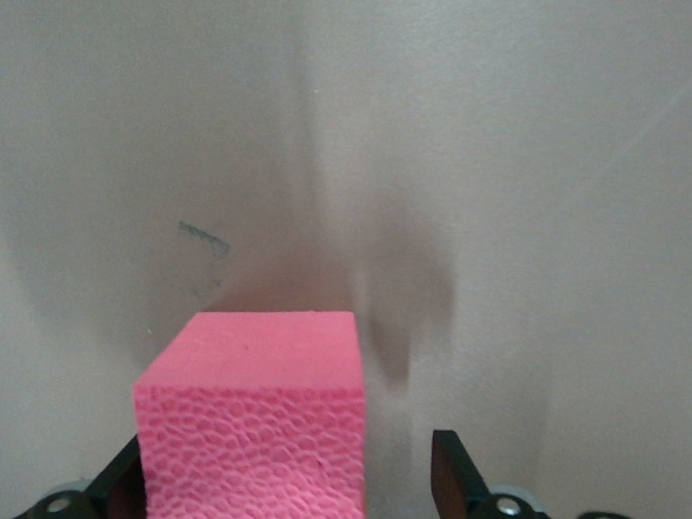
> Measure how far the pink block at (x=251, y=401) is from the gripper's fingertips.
roughly 2.3 inches
